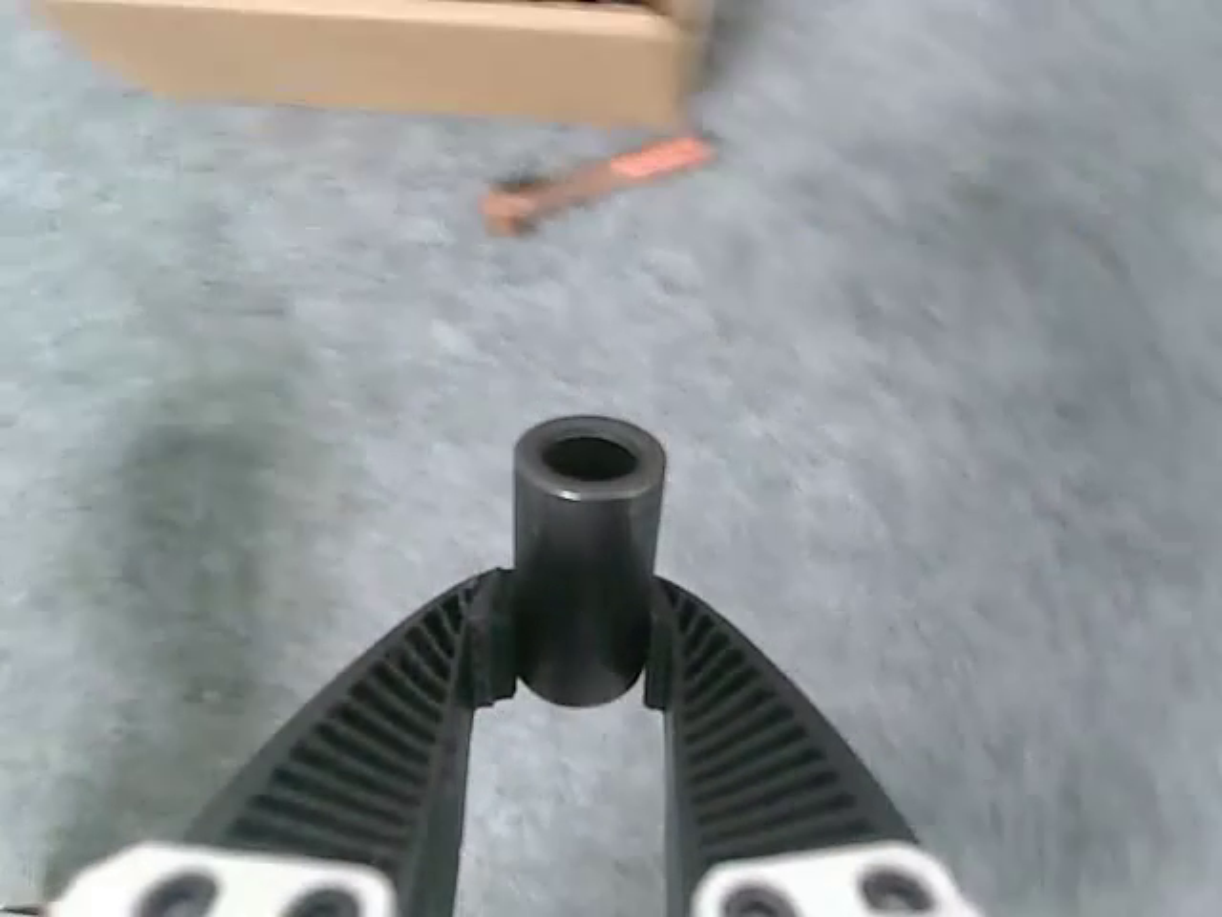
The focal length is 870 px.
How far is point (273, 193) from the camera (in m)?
0.294
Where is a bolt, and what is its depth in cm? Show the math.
Pixel: (602, 176)
Endpoints: (484, 215), (715, 153)
Size in the image = √((715 − 484)² + (215 − 153)²) = 239 px
Real size ≈ 7.7 cm
Distance = focal length × real size / size in the image = 870 × 7.7 / 239 = 28.0 cm
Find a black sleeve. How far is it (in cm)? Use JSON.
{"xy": [587, 545], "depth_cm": 10.9}
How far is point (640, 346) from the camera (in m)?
0.283
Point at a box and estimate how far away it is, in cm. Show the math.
Pixel: (384, 58)
Endpoints: (75, 41), (691, 70)
Size in the image = √((691 − 75)² + (70 − 41)²) = 617 px
Real size ≈ 18.4 cm
Distance = focal length × real size / size in the image = 870 × 18.4 / 617 = 25.9 cm
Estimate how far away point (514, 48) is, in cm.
23.3
